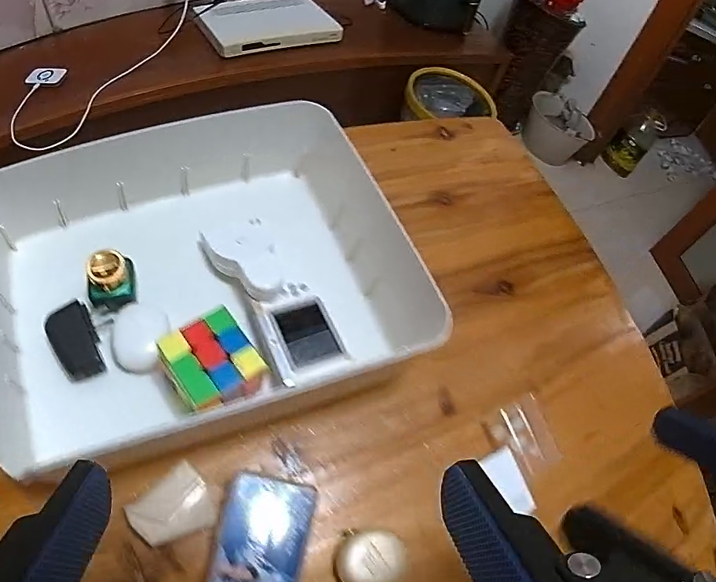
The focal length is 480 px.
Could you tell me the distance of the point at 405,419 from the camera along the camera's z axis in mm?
356

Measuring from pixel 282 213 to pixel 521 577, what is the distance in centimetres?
38.3

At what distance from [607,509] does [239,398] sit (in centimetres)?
33.4

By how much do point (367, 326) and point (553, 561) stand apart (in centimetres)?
31.5

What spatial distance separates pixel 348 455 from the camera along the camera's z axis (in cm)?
33.1

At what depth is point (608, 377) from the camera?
43.1cm

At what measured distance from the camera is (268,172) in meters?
0.434

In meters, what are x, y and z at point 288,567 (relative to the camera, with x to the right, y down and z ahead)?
(-0.037, 0.166, 0.254)

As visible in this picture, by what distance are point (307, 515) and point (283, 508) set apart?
0.016 metres

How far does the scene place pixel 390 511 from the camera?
31.8cm

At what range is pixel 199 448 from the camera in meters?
0.305

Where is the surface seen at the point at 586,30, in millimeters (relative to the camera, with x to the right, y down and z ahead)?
(853, -933, 1411)

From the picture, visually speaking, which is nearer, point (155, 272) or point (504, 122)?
point (155, 272)

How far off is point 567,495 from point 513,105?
1.450 metres

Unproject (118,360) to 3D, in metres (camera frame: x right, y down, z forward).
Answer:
(-0.170, 0.048, 0.312)

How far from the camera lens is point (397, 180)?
0.482m

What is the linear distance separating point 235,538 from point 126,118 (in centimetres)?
92.2

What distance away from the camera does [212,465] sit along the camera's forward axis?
302 mm

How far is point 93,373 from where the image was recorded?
302 mm

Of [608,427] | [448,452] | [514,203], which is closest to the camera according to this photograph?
[448,452]

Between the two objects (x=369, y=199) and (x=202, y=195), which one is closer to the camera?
(x=369, y=199)

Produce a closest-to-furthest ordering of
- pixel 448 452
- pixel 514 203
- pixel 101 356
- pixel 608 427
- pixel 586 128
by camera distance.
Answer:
pixel 101 356
pixel 448 452
pixel 608 427
pixel 514 203
pixel 586 128
